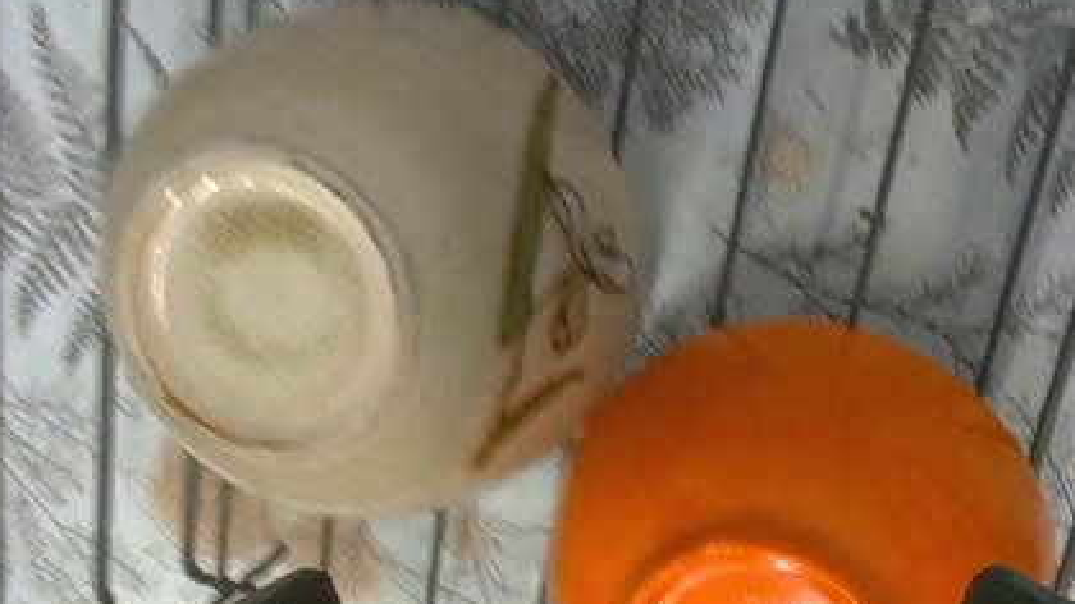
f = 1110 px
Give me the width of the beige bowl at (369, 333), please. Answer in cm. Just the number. 10.7
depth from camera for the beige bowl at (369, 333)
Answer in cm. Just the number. 20.2
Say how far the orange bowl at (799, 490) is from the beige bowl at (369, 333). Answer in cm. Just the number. 8.5
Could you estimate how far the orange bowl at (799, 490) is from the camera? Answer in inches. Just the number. 8.3
